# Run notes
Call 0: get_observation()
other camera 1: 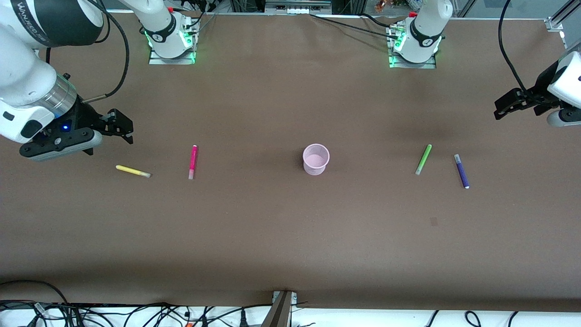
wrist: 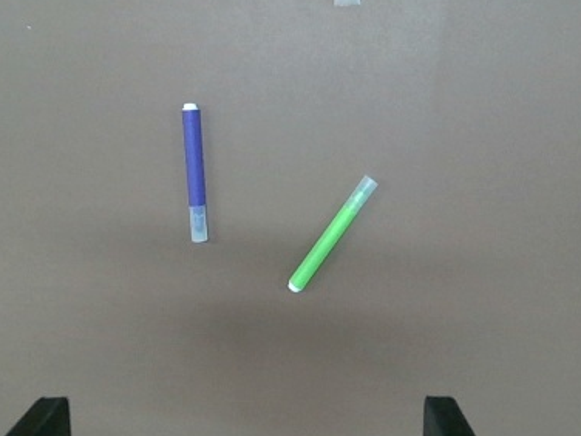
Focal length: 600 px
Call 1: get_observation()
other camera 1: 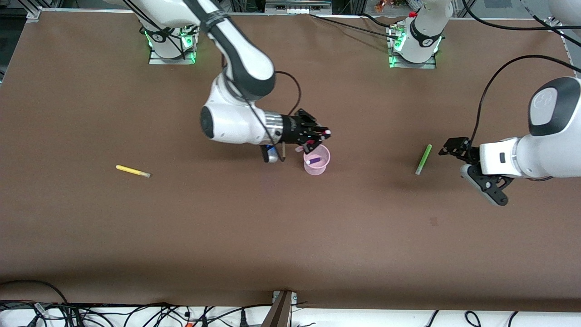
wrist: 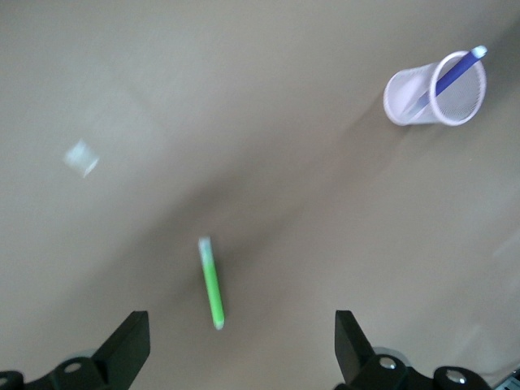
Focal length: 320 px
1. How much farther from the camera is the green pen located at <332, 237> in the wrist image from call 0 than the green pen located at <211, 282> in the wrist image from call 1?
0.131 m
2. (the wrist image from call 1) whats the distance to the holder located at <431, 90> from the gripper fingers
0.371 m
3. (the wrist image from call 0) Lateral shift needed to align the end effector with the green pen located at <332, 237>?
right by 0.054 m
